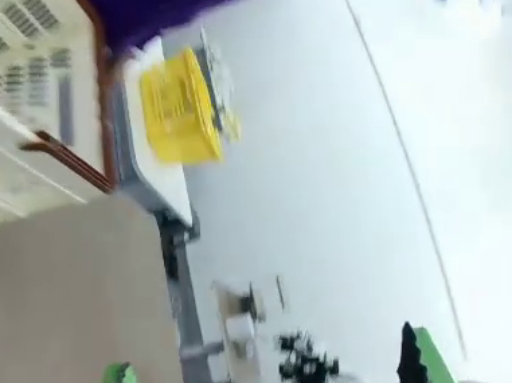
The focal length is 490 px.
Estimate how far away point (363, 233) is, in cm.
416.5
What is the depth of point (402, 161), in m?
4.170
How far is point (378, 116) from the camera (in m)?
4.296
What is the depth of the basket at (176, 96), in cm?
164.6
